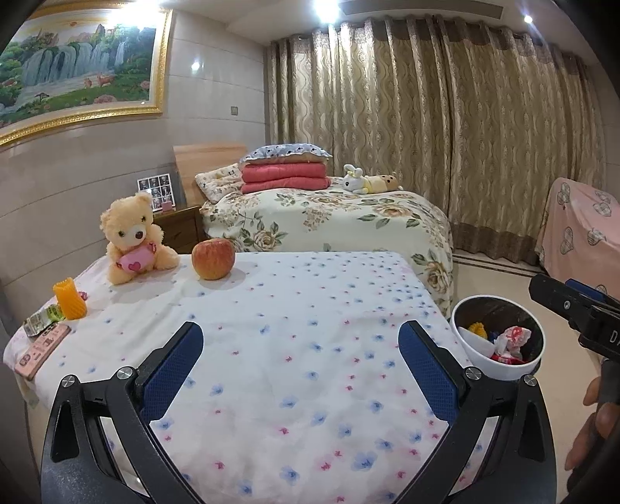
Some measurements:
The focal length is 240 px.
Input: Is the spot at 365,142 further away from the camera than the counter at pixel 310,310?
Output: Yes
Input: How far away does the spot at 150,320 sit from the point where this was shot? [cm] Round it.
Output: Approximately 33 cm.
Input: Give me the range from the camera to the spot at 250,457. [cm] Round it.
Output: I'd say 15 cm.
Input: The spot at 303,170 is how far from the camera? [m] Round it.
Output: 1.47 m.
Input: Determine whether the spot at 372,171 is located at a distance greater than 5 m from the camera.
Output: No
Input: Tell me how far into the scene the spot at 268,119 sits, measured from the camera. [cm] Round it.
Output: Close to 234 cm.
